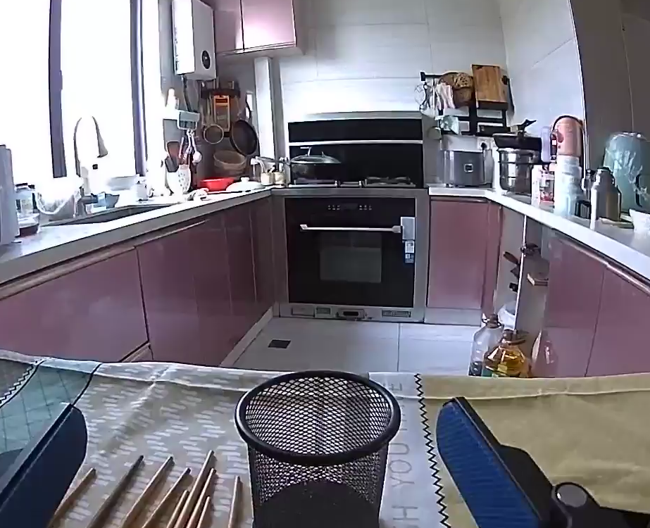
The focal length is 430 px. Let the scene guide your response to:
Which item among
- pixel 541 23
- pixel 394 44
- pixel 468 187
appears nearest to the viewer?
pixel 541 23

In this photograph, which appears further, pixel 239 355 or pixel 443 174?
pixel 443 174

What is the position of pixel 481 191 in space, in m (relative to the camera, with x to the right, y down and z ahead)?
(0.869, -0.402, 2.260)

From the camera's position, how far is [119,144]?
2105 millimetres

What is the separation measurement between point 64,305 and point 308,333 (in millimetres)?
1625

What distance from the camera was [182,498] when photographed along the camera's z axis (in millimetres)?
258

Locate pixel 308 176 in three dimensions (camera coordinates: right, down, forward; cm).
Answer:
(-9.5, -52.9, 258.2)

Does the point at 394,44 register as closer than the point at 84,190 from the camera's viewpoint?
No

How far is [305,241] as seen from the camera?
2.48m

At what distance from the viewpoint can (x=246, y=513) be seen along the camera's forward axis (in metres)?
0.25

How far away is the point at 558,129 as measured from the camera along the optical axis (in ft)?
5.09

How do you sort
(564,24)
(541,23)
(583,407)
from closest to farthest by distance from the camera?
(583,407) < (564,24) < (541,23)

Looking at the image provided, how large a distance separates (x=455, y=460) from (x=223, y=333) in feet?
5.99

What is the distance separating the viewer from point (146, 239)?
1.22 m

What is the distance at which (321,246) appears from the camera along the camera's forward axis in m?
2.48

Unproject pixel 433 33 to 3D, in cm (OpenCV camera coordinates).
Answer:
(78.1, -154.8, 257.3)

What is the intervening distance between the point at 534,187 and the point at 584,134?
0.39m

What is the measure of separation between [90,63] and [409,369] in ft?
7.10

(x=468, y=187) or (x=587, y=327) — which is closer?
(x=587, y=327)

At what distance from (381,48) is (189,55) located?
125.7cm

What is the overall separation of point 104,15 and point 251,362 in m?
2.00

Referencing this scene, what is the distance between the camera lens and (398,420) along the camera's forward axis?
0.21m

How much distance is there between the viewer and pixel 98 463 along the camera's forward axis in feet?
0.94
